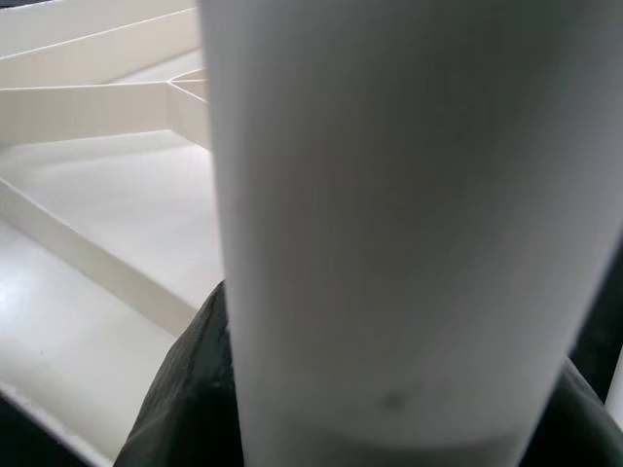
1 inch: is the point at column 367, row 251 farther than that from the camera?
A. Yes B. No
A. Yes
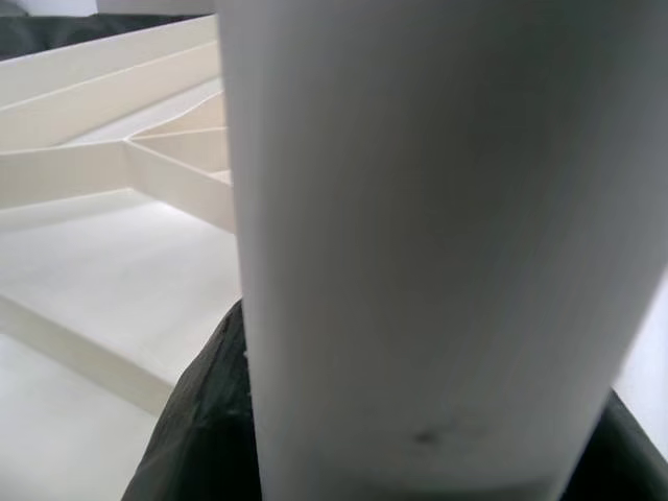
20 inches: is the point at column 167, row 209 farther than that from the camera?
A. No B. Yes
A. No
